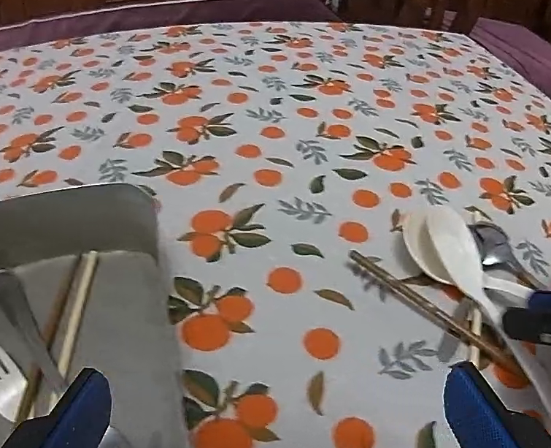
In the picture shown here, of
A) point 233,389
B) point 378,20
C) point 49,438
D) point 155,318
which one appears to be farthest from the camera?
point 378,20

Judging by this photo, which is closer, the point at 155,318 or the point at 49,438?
the point at 49,438

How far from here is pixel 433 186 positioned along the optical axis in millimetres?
361

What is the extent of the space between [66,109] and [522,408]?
47.2 centimetres

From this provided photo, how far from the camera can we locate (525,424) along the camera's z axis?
80mm

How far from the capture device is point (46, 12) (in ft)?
3.432

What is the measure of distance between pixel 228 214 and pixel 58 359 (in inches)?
6.04

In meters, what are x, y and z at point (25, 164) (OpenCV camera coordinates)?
(-0.220, -0.055, 0.350)

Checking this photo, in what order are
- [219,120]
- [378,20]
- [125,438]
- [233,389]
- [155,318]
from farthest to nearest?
[378,20], [219,120], [155,318], [233,389], [125,438]

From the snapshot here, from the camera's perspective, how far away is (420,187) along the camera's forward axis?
35.8 centimetres

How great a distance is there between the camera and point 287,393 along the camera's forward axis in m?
0.220

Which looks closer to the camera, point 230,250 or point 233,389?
point 233,389

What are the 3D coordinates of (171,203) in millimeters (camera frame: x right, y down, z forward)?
(-75, -15, 321)

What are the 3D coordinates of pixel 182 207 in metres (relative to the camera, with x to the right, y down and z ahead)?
(-0.067, -0.012, 0.319)

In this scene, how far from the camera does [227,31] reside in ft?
1.998

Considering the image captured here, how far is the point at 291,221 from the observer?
0.316m

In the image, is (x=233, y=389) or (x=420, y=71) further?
(x=420, y=71)

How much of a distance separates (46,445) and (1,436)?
15.3 centimetres

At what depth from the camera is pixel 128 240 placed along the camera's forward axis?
272mm

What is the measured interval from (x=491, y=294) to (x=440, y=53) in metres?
0.484

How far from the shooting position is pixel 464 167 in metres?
0.389

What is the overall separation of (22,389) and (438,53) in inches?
26.43
